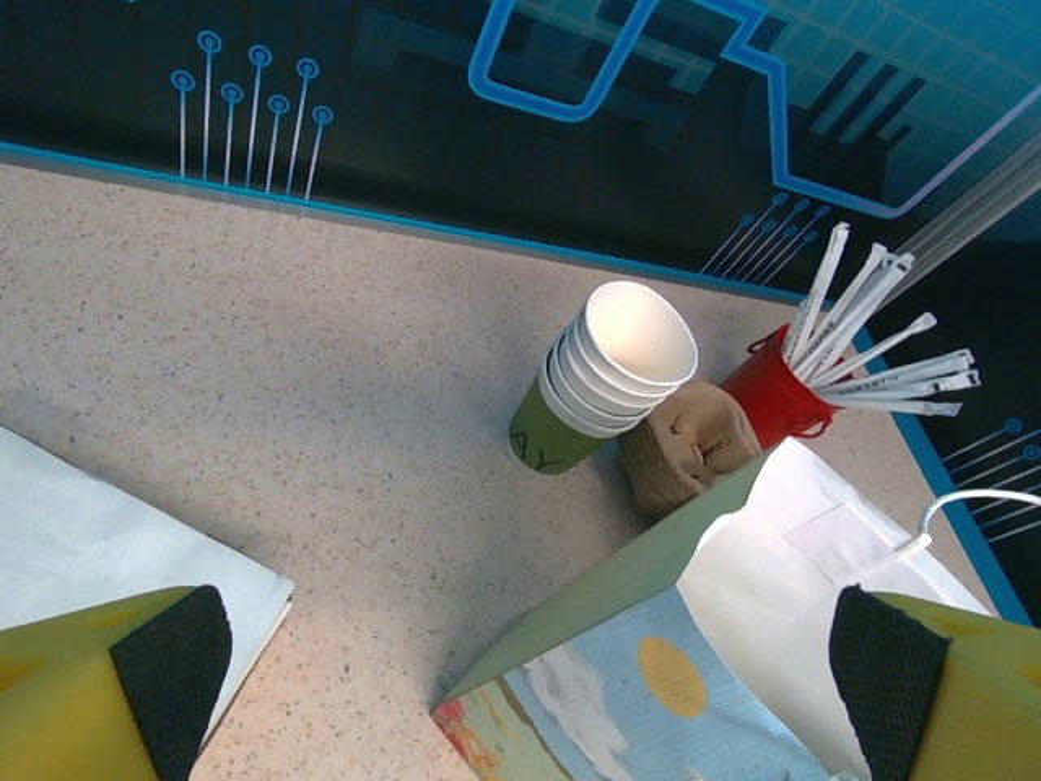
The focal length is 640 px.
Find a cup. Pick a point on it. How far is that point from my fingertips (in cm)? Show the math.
Where the fingertips would meet: pixel (528, 622), depth ≈ 9.3 cm
Cup: pixel (630, 332), depth ≈ 46.6 cm
Forward = object depth − fingertip depth = 46.6 − 9.3 = 37.3 cm
Right of the fingertips ≈ 7.9 cm
Down from the fingertips ≈ -7.6 cm
Straight-line distance = √(forward² + right² + down²) = √(37.3² + 7.9² + (-7.6)²) = 38.9 cm
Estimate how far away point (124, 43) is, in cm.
47.9
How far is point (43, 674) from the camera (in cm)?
6.7
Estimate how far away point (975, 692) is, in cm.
6.5
